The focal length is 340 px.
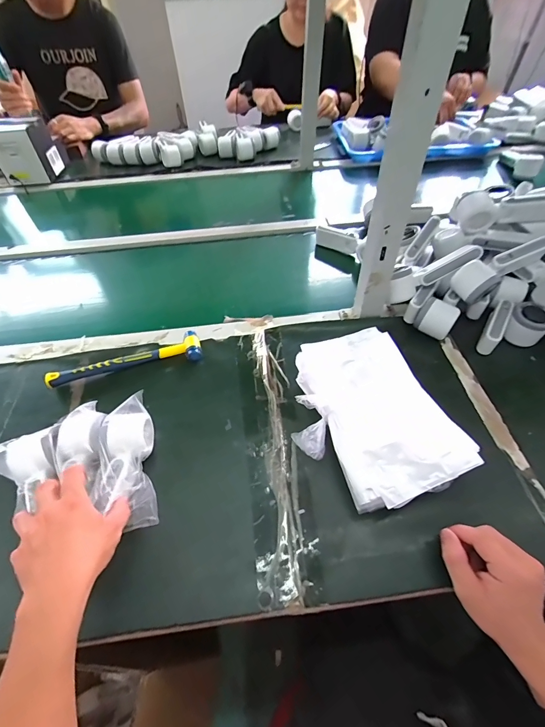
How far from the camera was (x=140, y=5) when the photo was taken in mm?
1769

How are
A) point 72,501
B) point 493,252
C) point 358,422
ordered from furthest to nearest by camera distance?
point 493,252 → point 358,422 → point 72,501

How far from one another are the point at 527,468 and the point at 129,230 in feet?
5.933

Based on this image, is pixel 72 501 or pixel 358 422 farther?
pixel 358 422

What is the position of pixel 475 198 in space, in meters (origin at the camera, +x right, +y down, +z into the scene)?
(0.361, -0.294, 0.603)

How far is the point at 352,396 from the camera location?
1.507 feet

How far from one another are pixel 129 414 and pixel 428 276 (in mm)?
528

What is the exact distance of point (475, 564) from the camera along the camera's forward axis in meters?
0.349

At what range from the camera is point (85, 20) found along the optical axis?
1.137m

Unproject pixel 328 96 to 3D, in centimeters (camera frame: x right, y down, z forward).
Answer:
(20.1, -96.9, 123.1)

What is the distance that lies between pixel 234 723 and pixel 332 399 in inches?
36.89

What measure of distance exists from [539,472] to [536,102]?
136.5 centimetres

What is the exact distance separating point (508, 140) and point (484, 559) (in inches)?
51.08

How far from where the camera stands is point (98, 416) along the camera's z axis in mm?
453

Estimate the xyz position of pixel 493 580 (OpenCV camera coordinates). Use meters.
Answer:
(0.216, 0.212, 0.331)

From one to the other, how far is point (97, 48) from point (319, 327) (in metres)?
1.391

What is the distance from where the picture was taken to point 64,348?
0.603 metres

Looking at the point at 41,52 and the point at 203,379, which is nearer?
the point at 203,379

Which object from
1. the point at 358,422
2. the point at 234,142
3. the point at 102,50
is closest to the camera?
the point at 358,422

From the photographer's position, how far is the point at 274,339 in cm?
58.4

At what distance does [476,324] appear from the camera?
0.599 metres

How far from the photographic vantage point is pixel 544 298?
0.596 m

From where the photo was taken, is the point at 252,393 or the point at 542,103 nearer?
the point at 252,393
